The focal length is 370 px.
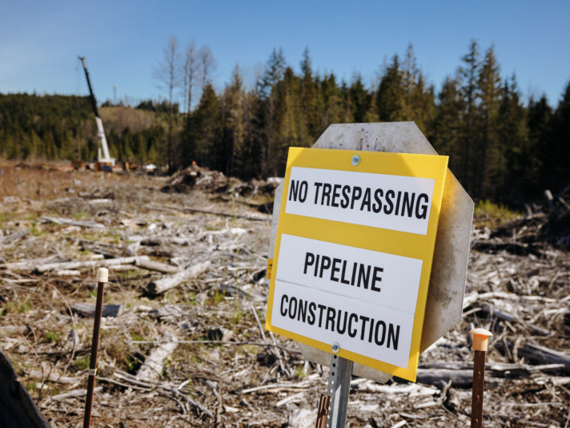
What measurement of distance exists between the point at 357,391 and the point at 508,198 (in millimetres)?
34732

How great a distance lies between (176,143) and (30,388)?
152 ft

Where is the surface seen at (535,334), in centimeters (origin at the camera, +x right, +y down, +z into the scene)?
(355, 170, 523)

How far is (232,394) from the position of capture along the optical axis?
11.8 ft

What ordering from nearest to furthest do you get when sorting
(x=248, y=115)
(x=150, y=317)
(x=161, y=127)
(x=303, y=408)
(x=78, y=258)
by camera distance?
(x=303, y=408) < (x=150, y=317) < (x=78, y=258) < (x=248, y=115) < (x=161, y=127)

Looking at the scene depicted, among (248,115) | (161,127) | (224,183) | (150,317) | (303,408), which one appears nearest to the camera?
(303,408)

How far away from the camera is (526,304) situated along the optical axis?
6216 mm

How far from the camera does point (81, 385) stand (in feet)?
11.6

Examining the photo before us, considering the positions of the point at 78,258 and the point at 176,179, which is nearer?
the point at 78,258

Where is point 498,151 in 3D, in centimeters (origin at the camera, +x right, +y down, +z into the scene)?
(2103, -612, 3648)

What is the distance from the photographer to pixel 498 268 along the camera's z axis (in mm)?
8285

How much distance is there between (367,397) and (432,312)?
244cm

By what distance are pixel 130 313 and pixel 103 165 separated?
33.9m

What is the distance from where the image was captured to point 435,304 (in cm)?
146

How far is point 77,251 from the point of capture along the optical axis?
27.2 ft

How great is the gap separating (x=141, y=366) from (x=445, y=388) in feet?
10.1

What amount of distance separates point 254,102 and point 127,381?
4423 cm

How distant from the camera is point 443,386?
3.72 metres

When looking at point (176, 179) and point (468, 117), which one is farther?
point (468, 117)

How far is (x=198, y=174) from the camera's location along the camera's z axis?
24.8 meters

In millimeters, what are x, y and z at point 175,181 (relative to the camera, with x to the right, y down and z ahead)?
(-7264, -2165, 25021)

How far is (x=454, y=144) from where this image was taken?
117 ft

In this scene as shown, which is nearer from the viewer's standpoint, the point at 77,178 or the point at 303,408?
the point at 303,408
